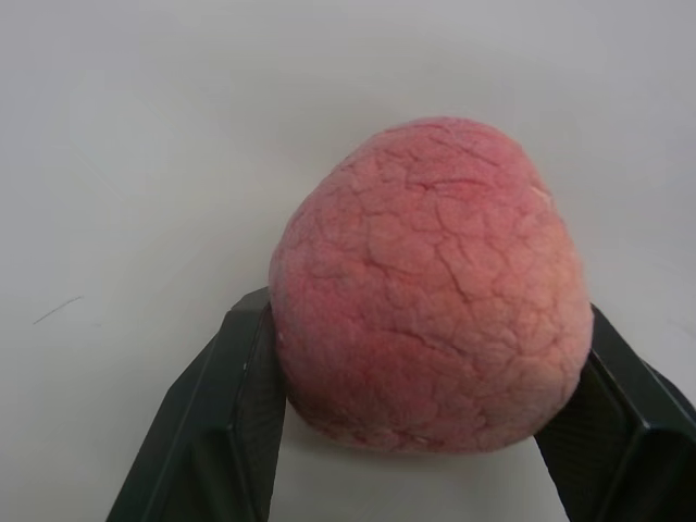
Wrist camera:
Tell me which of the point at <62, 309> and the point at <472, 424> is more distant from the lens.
That would be the point at <62, 309>.

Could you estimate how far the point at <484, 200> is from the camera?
It's roughly 6.5 cm from the lens.

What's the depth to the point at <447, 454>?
Close to 7.1 cm.

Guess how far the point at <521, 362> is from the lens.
It's roughly 5.9 cm from the lens.

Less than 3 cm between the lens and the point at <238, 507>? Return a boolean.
false

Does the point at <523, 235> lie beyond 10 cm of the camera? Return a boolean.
false

